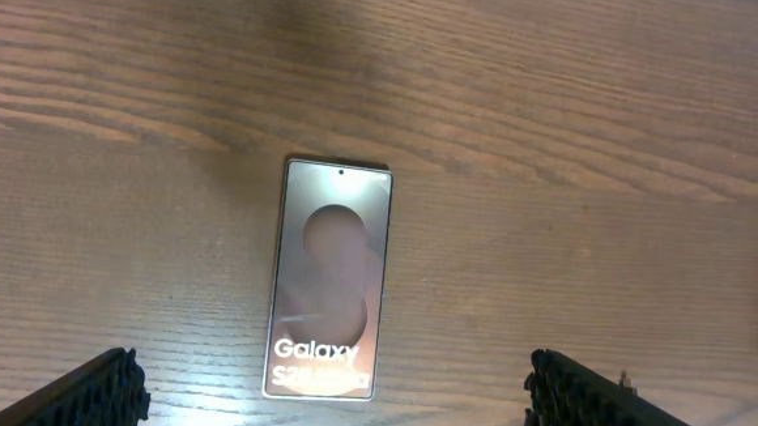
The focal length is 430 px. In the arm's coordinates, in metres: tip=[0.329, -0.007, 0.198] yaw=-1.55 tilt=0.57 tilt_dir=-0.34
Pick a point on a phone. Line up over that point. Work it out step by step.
Phone: at (320, 358)
Where the gripper would land: (276, 294)
Gap right in the picture ≈ 0.031 m
Gap up in the picture ≈ -0.044 m
Picture right, in the arm's axes = (cos(yaw), sin(yaw)) = (cos(-1.55), sin(-1.55)) = (0.021, -1.000)
Picture up, in the arm's axes = (-sin(yaw), cos(yaw)) = (1.000, 0.021)
Move = gap right × picture right + gap up × picture up = 0.031 × (0.021, -1.000) + (-0.044) × (1.000, 0.021) = (-0.043, -0.032) m
New position = tip + move = (0.329, -0.007) + (-0.043, -0.032) = (0.286, -0.039) m
Length of the move = √((-0.043)² + (-0.032)²) = 0.054 m
Already lined up (within 0.02 m)? 0.054 ≥ 0.02, so no
